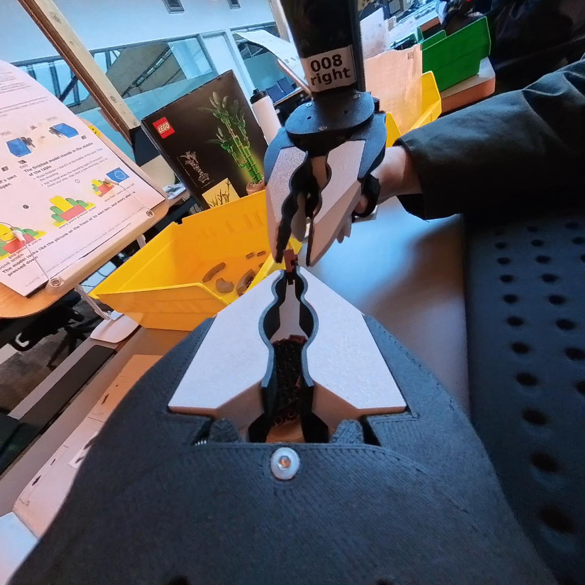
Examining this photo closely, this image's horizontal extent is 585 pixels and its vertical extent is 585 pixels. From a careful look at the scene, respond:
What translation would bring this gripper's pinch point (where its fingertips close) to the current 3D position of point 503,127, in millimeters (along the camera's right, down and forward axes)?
(196, -138, 75)

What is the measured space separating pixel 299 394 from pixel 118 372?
0.34m

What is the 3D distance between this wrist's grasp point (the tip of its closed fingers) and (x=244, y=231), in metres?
0.32

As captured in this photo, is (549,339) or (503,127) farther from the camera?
(503,127)

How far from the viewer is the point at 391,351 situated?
0.263ft

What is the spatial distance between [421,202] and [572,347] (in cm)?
20.0

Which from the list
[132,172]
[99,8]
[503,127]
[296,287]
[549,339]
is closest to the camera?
[296,287]

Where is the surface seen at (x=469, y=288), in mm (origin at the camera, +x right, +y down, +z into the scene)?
(152, -4, 210)

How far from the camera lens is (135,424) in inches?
2.40

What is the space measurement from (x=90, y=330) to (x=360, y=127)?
2.88m

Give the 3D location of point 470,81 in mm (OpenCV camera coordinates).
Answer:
(432, -512, 595)

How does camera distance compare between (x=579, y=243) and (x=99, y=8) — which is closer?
(x=579, y=243)

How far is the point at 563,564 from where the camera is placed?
0.318 feet

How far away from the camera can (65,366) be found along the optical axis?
481mm

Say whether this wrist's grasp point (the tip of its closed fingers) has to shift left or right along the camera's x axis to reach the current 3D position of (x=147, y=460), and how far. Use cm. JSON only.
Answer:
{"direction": "left", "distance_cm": 3.1}

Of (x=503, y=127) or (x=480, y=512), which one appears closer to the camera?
(x=480, y=512)

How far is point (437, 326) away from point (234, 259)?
0.38 metres

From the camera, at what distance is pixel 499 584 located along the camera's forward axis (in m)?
0.04

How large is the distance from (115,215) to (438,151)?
19.95 inches

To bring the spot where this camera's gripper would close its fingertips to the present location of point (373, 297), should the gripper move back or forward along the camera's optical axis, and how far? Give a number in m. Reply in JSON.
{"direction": "forward", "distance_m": 0.115}

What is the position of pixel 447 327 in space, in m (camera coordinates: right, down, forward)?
(0.132, 0.029, 0.209)

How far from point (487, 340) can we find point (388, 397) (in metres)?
0.15

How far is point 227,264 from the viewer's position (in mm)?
489

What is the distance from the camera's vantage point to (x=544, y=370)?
14.3cm

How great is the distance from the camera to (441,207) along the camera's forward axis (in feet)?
0.87

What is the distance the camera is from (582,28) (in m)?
0.61

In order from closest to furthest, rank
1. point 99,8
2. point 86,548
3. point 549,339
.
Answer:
point 86,548
point 549,339
point 99,8
